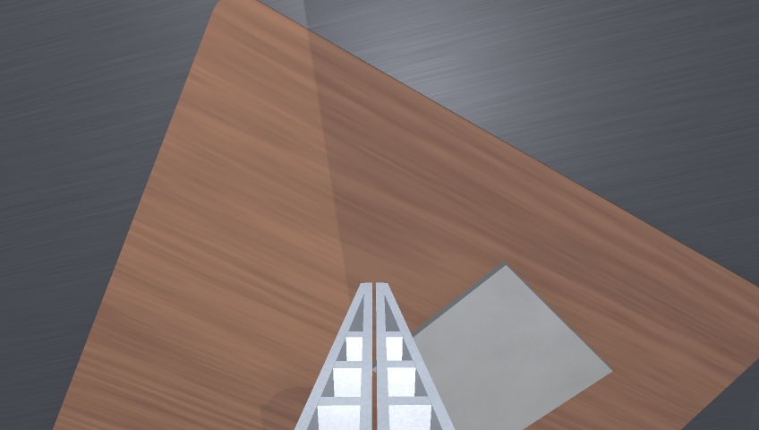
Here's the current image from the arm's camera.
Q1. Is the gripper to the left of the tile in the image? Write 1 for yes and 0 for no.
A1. 1

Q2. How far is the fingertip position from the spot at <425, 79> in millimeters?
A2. 118 mm

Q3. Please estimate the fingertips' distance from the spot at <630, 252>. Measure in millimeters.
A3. 174 mm

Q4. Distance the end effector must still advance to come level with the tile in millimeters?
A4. 97 mm

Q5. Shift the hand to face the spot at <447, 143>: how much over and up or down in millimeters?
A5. 36 mm to the right, 21 mm up

